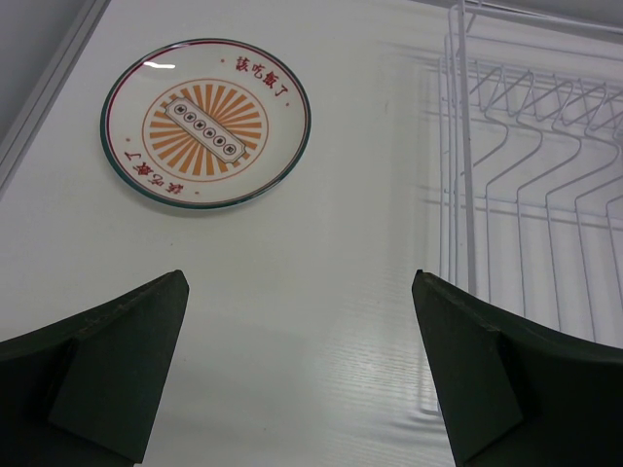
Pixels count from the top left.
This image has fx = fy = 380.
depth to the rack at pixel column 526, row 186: 40.1 cm
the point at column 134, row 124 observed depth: 38.5 cm
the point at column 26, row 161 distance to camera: 36.8 cm
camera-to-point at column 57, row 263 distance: 33.2 cm
